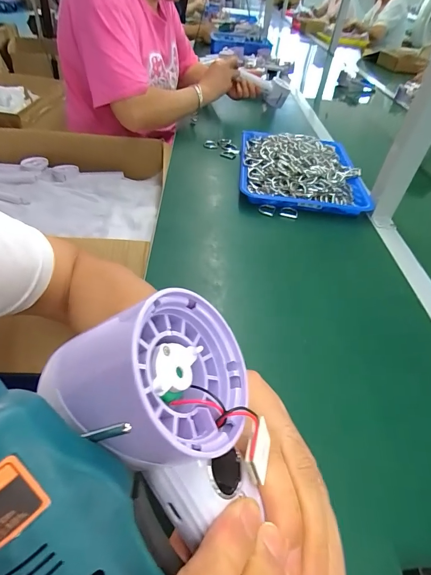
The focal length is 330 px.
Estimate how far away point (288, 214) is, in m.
0.618
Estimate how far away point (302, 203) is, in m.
0.692
